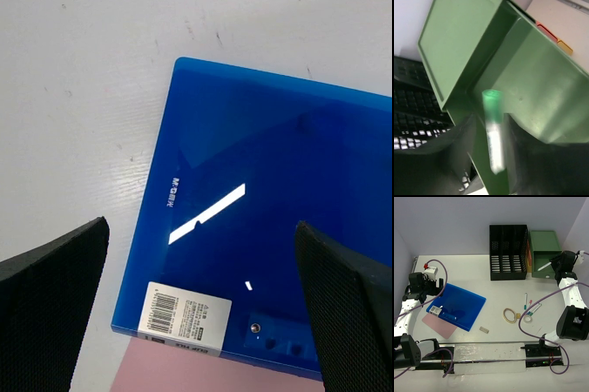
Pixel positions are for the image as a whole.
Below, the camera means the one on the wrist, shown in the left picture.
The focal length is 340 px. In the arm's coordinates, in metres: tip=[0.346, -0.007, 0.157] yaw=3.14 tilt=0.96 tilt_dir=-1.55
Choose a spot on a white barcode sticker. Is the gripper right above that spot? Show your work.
White barcode sticker: at (186, 309)
Spot straight below the gripper: (211, 219)
Error right in the image ≈ -0.020 m
Error up in the image ≈ -0.074 m
Image right, in the arm's axes = (cos(yaw), sin(yaw)) = (cos(3.14), sin(3.14)) = (-1.000, 0.002)
Image up, in the arm's axes = (-sin(yaw), cos(yaw)) = (-0.002, -1.000)
Move = error right * image right + error up * image up = -0.020 * (-1.000, 0.002) + (-0.074) * (-0.002, -1.000) = (0.020, 0.074) m
Goal = tip + move = (0.346, -0.007) + (0.020, 0.074) = (0.366, 0.067) m
Length of the move = sqrt(0.020^2 + 0.074^2) = 0.077 m
Lined up (within 0.02 m)? 0.077 >= 0.02, so no
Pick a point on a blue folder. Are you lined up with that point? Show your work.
Blue folder: at (326, 200)
Spot straight below the gripper: (211, 219)
Error right in the image ≈ 0.097 m
Error up in the image ≈ 0.016 m
Image right, in the arm's axes = (cos(yaw), sin(yaw)) = (cos(3.14), sin(3.14)) = (-1.000, 0.002)
Image up, in the arm's axes = (-sin(yaw), cos(yaw)) = (-0.002, -1.000)
Move = error right * image right + error up * image up = 0.097 * (-1.000, 0.002) + 0.016 * (-0.002, -1.000) = (-0.097, -0.016) m
Goal = tip + move = (0.346, -0.007) + (-0.097, -0.016) = (0.249, -0.023) m
Length of the move = sqrt((-0.097)^2 + (-0.016)^2) = 0.098 m
Lined up (within 0.02 m)? 0.098 >= 0.02, so no
